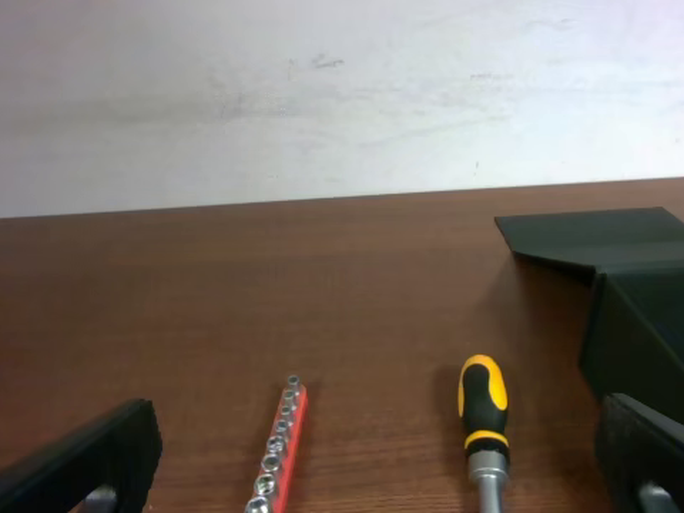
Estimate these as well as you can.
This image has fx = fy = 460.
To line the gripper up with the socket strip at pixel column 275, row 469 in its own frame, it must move six inches down.
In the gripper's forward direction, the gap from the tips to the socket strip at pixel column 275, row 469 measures four inches.
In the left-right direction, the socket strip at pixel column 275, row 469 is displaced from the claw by two inches left.
